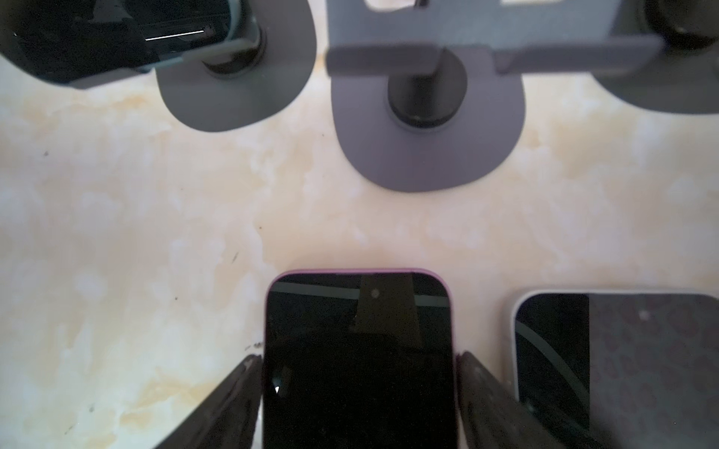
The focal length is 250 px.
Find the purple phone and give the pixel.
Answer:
(358,384)

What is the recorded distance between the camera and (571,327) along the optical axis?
87 millimetres

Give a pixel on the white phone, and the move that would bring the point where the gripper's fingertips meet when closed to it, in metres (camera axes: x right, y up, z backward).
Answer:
(622, 369), offset (0.090, 0.005, 0.010)

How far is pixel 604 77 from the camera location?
10.5 cm

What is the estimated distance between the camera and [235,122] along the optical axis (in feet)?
0.39

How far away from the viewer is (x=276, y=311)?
93mm

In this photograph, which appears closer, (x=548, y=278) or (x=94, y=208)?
(x=548, y=278)

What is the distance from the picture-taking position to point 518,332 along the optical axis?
0.09m

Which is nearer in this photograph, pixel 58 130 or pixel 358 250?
pixel 358 250

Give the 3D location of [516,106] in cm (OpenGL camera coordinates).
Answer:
(6.7, 4.7, -10.6)

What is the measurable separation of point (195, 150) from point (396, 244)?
4.03 inches

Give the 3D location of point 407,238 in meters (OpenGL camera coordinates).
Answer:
(0.021, -0.005, -0.105)

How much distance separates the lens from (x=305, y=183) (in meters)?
0.11

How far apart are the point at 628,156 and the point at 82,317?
0.24m

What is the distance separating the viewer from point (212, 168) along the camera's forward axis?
0.12 m

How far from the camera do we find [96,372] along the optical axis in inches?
4.39

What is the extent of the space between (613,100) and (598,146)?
20 mm
